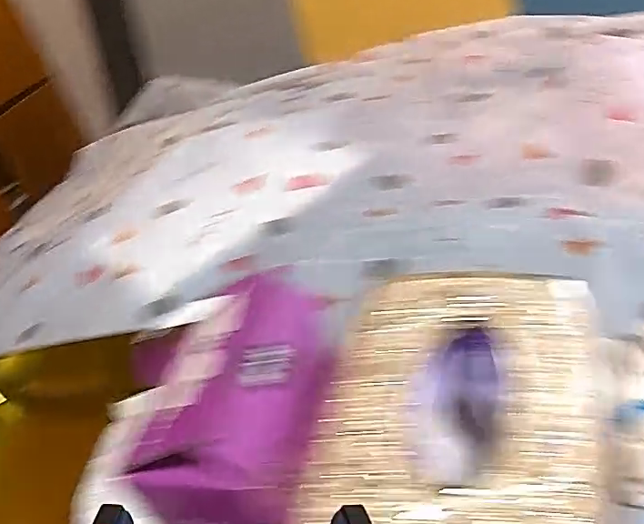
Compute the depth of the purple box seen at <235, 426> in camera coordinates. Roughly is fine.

18cm

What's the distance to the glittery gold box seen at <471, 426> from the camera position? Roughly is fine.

20cm

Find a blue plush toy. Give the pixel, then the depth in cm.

No blue plush toy in view

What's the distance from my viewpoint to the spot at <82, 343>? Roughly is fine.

40cm

